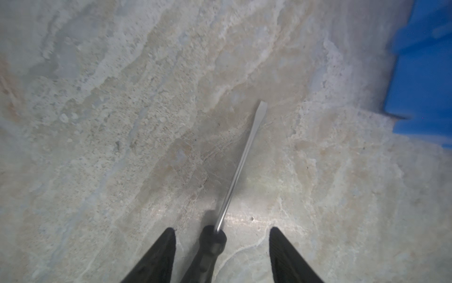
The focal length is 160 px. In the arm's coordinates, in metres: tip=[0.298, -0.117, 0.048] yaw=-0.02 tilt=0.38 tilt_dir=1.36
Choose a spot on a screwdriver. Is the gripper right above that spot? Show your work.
Screwdriver: at (212, 238)
Spot straight below the gripper: (220, 203)
Offset right in the picture ≈ -0.007 m
Offset up in the picture ≈ -0.021 m
Picture right, in the arm's axes = (cos(yaw), sin(yaw)) = (cos(-0.02), sin(-0.02)) = (1.000, -0.020)
Picture up, in the arm's axes = (-sin(yaw), cos(yaw)) = (0.020, 1.000)
Move = offset right * picture right + offset up * picture up = -0.007 * (1.000, -0.020) + (-0.021) * (0.020, 1.000) = (-0.007, -0.021) m
Target = tip + move = (0.298, -0.117) + (-0.007, -0.021) = (0.291, -0.138) m
Length of the move = sqrt((-0.007)^2 + (-0.021)^2) = 0.022 m
Lined up (within 0.02 m)? 0.022 >= 0.02, so no
